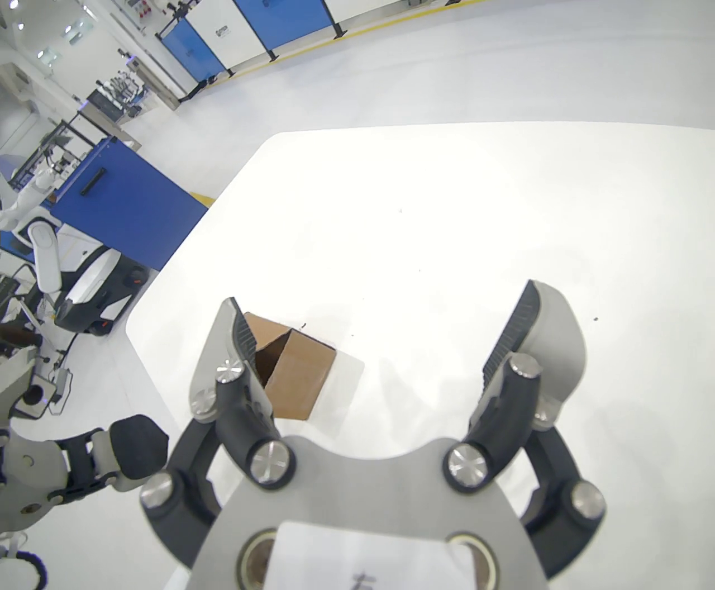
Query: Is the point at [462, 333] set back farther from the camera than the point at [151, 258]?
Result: No.
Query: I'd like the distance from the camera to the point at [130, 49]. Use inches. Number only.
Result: 170.6
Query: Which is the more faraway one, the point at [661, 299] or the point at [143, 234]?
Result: point at [143, 234]
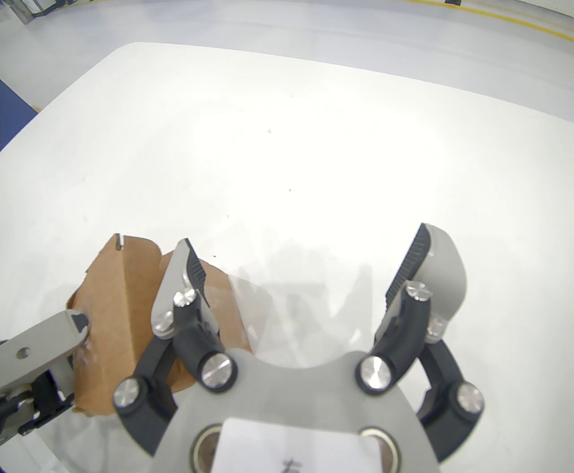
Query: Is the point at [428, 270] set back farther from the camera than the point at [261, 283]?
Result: No.
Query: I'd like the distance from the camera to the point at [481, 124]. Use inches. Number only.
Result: 11.0
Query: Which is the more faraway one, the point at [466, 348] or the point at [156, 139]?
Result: point at [156, 139]
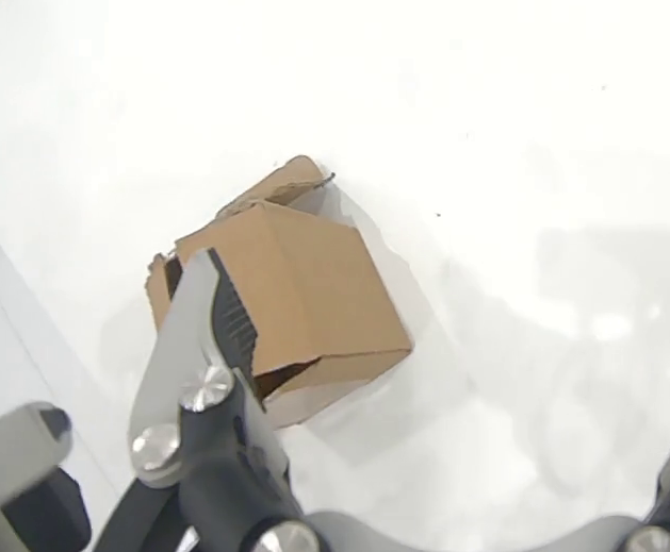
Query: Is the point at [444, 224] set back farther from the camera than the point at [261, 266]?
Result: Yes.
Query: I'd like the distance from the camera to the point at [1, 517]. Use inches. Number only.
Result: 9.6
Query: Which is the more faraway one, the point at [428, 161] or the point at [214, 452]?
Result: point at [428, 161]
